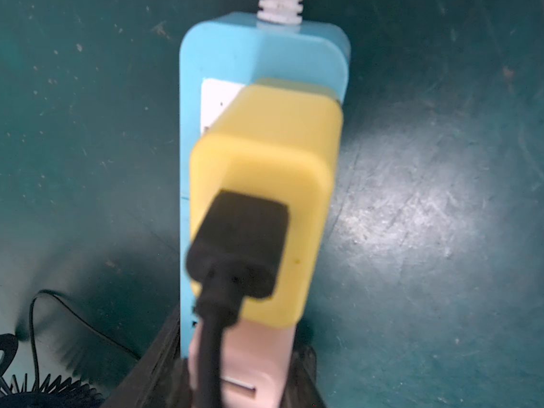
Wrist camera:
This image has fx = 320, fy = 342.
[INFO] gap fingertips the light-blue power strip: 3.4 in
